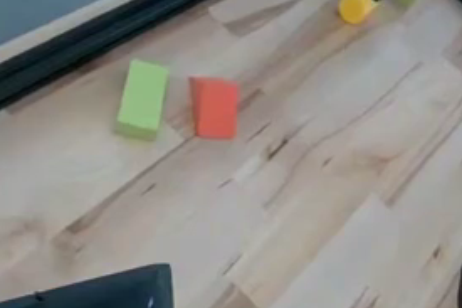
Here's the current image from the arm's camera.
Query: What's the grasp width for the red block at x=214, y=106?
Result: 3.7 centimetres.
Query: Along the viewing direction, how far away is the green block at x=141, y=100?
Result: 40.1 centimetres.
